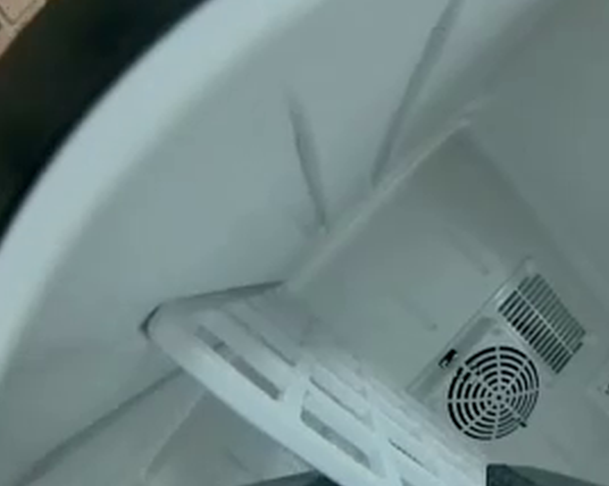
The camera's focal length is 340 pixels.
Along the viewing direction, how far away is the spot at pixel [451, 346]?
9.0 inches
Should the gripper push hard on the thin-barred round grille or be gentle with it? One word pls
Gentle
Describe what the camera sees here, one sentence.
A tilted view into a pale, smooth-walled compartment, like the inside of a fridge, with a slotted white shelf in front and a round fan grille next to a rectangular vent on the back wall.
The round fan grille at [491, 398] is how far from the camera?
8.4 inches
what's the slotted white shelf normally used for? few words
Holding items up
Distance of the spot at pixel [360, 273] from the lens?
9.3 inches
